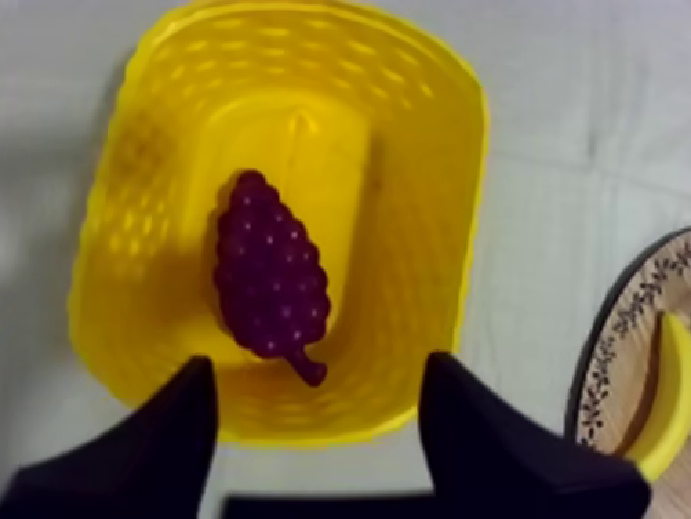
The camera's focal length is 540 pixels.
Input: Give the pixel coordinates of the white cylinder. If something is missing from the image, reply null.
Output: null
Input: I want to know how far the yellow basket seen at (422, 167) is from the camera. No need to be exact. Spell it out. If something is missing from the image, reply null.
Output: thirty-three centimetres
